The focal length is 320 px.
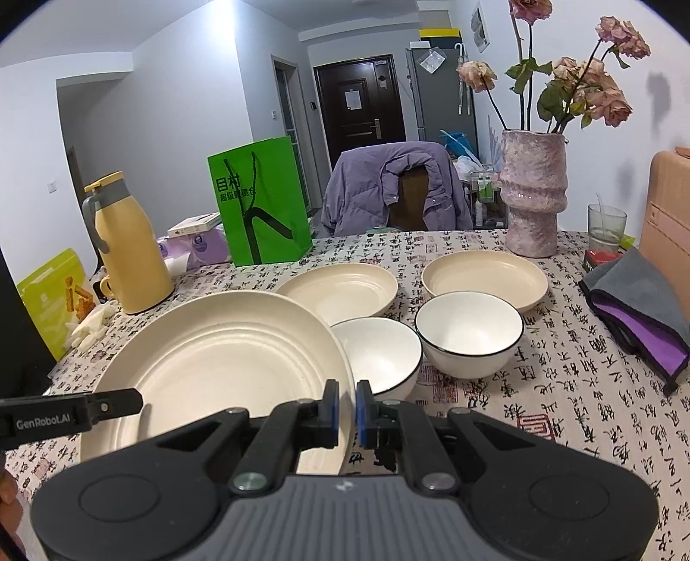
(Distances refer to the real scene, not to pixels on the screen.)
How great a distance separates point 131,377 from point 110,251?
51.9 cm

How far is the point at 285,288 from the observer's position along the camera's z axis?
1.776 ft

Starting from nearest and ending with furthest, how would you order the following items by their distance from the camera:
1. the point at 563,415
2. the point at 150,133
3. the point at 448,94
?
1. the point at 563,415
2. the point at 448,94
3. the point at 150,133

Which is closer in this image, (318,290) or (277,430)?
(277,430)

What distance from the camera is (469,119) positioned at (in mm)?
2472

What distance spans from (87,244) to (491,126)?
3552mm

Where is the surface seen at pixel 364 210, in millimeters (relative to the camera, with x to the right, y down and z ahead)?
(76, -410, 1256)

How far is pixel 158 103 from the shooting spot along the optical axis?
239.8 centimetres

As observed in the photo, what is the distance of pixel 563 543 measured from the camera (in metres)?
0.032

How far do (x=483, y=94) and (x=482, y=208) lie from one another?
1.091 m

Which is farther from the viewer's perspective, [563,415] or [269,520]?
[563,415]

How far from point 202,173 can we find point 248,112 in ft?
2.578

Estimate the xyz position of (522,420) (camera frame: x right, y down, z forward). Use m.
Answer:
(0.173, 0.106, 0.266)

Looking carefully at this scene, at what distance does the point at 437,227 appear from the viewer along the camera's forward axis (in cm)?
119.3

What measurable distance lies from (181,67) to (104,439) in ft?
11.534

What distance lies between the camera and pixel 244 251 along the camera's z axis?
2.352 ft

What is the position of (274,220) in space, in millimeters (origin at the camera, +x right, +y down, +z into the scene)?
(-153, -196, 662)

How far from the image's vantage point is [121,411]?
16.6cm

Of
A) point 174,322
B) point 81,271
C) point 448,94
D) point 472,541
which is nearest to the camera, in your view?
point 472,541

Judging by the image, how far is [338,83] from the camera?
3941 millimetres

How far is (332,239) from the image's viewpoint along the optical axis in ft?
2.570

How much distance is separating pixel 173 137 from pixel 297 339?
137.22 inches

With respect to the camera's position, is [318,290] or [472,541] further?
[318,290]
